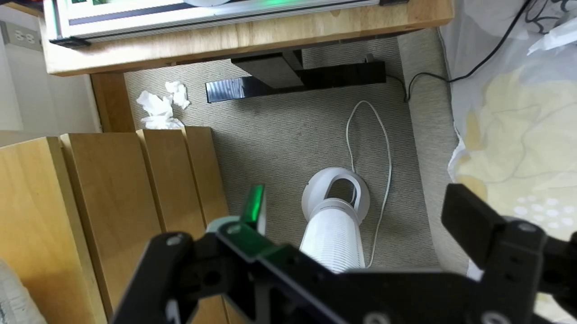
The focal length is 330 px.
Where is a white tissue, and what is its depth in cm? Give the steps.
Pixel: (175, 87)
Endpoints: (172, 82), (187, 107)
Apparent size = sqrt((187 - 172)^2 + (107 - 82)^2) = 29 px
Actual size: about 11.5 cm
Depth = focal length * actual size / apparent size = 330 * 11.5 / 29 = 130.9 cm
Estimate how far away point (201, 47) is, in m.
0.481
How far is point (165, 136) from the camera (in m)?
0.918
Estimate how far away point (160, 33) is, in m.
0.483
